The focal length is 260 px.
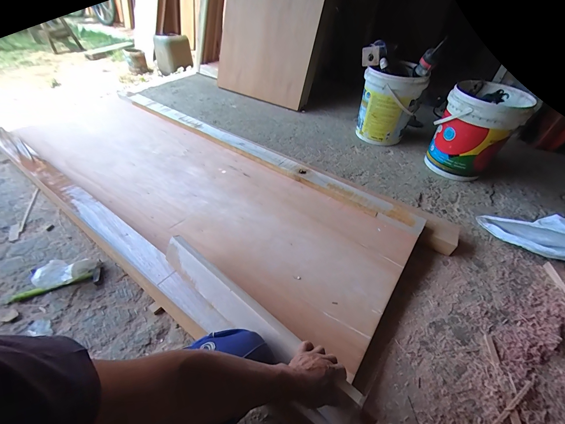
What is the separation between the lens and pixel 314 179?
1076 mm

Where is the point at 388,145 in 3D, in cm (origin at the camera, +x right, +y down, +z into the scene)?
(60.7, -38.2, 148.3)

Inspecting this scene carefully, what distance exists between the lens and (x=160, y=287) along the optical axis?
2.347ft

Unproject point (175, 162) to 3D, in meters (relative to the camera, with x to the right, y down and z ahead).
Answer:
(-0.483, -0.222, 1.167)

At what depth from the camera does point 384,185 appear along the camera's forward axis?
1231 millimetres

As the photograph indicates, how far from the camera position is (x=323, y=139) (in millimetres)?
1504

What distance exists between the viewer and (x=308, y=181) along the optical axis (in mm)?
1078

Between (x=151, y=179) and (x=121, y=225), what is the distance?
0.950 feet

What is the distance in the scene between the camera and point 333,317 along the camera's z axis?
704 millimetres

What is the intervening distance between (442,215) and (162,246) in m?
1.107

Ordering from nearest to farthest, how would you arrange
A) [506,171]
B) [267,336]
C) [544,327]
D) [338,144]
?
1. [267,336]
2. [544,327]
3. [338,144]
4. [506,171]

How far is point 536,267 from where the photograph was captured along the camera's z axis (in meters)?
0.894

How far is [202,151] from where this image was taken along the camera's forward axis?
3.979 ft

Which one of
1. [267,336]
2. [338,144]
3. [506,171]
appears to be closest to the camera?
[267,336]

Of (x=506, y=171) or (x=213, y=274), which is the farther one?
(x=506, y=171)

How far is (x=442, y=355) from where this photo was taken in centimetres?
68.5

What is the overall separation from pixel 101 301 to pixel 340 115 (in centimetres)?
163.8

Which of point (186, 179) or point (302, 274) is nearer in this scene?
point (302, 274)

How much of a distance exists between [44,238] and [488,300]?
148.6 cm

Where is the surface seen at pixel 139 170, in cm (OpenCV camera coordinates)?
(-62.4, -18.1, 113.1)

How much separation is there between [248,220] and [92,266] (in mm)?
512
